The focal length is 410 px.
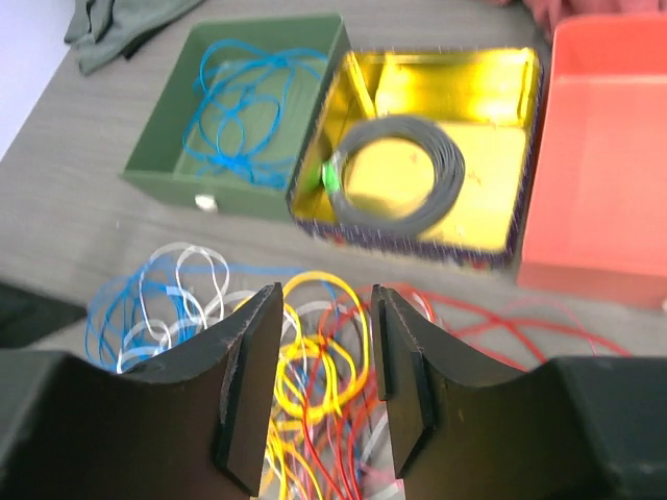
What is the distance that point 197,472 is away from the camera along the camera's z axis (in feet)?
0.221

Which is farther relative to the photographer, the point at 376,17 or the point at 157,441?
the point at 376,17

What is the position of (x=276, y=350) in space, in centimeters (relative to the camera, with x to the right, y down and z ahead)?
(-1.9, 3.3, 13.1)

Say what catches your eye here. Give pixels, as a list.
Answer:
- black coiled ring [396,188]

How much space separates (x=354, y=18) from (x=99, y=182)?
0.355m

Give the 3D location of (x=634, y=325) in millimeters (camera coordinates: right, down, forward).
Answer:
(201, 51, 271)

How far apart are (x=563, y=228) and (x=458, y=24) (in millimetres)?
239

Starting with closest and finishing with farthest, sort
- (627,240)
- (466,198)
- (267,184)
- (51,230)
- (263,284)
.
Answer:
1. (627,240)
2. (466,198)
3. (263,284)
4. (267,184)
5. (51,230)

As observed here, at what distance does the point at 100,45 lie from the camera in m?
0.578

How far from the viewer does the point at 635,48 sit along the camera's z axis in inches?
12.02

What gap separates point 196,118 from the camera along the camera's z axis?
1.523ft

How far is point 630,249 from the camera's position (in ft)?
0.936

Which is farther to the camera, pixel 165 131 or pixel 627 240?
pixel 165 131

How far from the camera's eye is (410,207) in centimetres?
34.2

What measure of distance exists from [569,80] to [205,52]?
1.233ft

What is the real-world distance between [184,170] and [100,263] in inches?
5.35

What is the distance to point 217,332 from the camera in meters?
0.097

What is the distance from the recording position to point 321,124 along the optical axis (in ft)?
1.146
